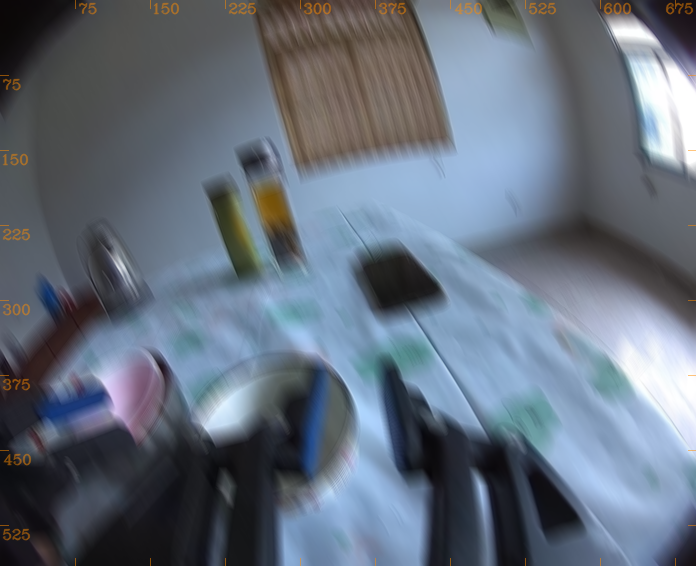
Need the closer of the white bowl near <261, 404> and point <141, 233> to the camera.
the white bowl near <261, 404>
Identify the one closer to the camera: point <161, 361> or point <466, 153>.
point <161, 361>
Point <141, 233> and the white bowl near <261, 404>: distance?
around 7.0 feet
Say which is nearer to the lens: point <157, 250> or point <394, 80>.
point <394, 80>
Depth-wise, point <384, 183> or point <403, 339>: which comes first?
point <403, 339>
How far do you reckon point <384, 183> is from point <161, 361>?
around 6.0 feet
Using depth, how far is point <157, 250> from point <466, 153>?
around 8.1 feet
